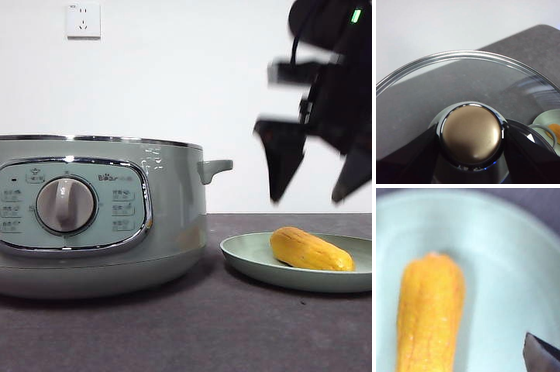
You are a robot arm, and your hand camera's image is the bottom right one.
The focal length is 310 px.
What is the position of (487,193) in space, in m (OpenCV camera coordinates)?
(0.014, -0.063, 0.226)

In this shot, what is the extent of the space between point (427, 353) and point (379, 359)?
50mm

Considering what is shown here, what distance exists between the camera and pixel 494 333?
210mm

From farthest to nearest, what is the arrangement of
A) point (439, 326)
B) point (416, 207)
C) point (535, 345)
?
point (416, 207) → point (439, 326) → point (535, 345)

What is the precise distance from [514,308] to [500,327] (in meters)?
0.016

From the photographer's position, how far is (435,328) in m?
0.170

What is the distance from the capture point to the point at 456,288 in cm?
17.6

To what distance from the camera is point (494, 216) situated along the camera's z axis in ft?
0.659

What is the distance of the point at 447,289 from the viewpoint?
173mm

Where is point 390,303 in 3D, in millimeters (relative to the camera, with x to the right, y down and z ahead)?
(-52, 16, 205)

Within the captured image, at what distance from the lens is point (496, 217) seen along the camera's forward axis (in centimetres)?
20.1

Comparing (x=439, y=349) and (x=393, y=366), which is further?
(x=393, y=366)

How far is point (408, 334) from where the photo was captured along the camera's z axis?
170 mm

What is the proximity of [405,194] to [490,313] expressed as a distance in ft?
0.315

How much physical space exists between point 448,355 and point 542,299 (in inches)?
3.03

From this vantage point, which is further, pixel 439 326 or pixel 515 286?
pixel 515 286

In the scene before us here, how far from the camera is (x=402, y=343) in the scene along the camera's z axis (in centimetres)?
17.2

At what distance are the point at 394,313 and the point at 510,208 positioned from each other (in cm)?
10.2

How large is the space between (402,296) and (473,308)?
0.054 m

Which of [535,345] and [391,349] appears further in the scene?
[391,349]

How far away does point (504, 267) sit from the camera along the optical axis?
0.212 meters

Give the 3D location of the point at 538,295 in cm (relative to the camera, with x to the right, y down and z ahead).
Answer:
(4.6, 1.0, 21.1)

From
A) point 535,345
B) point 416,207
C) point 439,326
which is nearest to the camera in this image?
point 535,345
